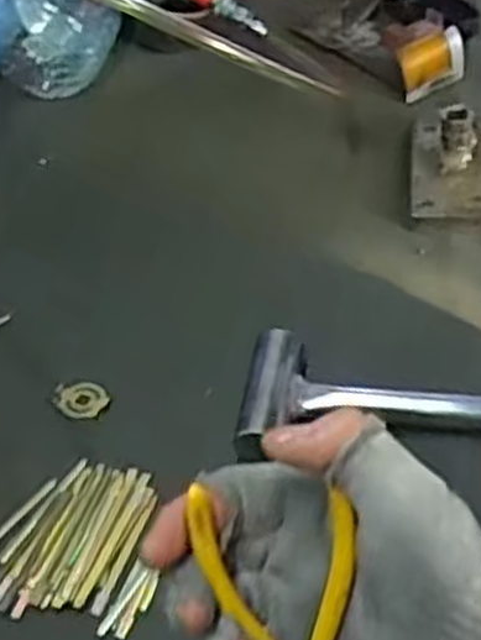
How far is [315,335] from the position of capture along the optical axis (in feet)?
1.817

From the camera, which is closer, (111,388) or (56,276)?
(111,388)

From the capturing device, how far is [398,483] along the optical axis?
0.343 m

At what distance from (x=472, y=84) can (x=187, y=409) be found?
393mm

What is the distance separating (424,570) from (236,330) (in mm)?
259

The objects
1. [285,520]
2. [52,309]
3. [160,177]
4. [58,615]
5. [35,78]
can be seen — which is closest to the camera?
[285,520]

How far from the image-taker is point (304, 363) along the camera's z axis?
21.31 inches

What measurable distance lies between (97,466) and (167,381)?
70mm

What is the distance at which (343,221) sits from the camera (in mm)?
648

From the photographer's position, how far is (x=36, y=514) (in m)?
0.517

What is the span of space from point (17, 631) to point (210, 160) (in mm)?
361

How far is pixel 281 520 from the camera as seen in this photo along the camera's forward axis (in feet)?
1.259

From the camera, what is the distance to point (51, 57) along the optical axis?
78.7cm

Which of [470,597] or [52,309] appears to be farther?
[52,309]

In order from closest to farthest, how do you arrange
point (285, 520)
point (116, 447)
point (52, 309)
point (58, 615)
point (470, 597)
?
point (470, 597) < point (285, 520) < point (58, 615) < point (116, 447) < point (52, 309)

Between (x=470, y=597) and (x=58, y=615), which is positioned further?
(x=58, y=615)

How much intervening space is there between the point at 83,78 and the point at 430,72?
0.304m

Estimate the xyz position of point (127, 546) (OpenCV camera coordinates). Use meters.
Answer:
(-0.058, 0.116, 0.492)

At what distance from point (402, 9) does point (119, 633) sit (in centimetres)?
62.8

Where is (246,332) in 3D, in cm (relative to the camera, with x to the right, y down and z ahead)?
(0.4, 0.8, 57.2)

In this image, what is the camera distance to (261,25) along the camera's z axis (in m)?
0.788

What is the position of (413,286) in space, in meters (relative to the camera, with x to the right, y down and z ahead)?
(0.115, -0.023, 0.603)

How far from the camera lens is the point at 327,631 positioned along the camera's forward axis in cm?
38.1
